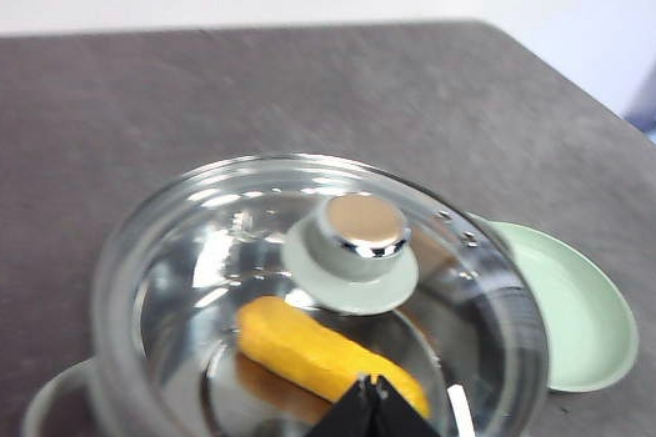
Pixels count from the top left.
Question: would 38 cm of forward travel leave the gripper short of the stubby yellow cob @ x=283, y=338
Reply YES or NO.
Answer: NO

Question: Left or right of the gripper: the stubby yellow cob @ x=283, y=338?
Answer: left

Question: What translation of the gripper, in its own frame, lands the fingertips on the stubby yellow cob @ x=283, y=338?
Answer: left 5.4 cm / down 8.2 cm / forward 19.5 cm

